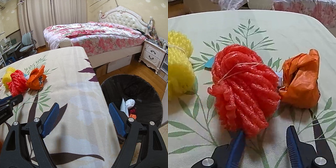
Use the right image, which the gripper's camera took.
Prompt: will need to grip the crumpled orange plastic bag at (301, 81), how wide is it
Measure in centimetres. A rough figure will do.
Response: 3

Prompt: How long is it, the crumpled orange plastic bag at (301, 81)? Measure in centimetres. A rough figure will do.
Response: 5

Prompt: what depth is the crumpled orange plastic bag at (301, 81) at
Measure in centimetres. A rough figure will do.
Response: 14

